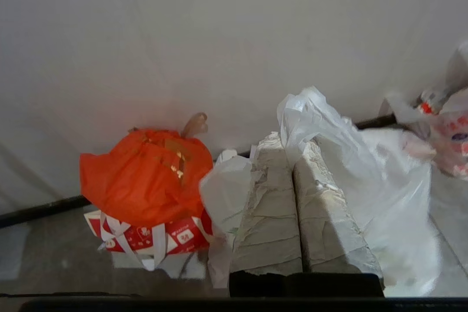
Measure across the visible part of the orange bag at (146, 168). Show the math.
Real span ≈ 19.7 cm
Opposite edges: (139, 129), (157, 224)
Span in pixels = √((157 - 139)² + (224 - 129)²) = 97 px
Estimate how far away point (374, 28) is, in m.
0.576
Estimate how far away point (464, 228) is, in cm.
73.5
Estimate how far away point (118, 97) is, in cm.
53.7
